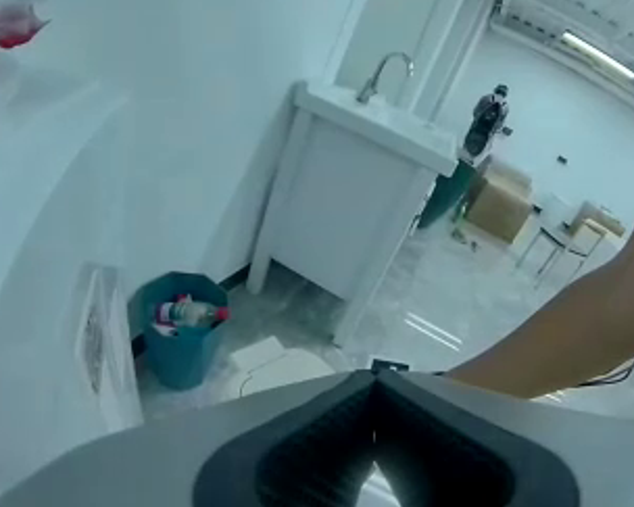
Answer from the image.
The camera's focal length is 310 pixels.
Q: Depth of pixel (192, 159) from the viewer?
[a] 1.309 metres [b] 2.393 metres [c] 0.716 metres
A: [c] 0.716 metres
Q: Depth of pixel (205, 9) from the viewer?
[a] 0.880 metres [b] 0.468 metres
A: [b] 0.468 metres
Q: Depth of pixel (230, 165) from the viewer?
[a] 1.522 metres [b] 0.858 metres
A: [b] 0.858 metres
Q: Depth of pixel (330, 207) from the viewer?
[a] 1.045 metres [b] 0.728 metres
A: [a] 1.045 metres
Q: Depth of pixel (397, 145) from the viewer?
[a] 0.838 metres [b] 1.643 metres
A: [a] 0.838 metres
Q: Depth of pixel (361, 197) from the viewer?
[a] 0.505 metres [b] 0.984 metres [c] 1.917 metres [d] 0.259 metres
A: [b] 0.984 metres
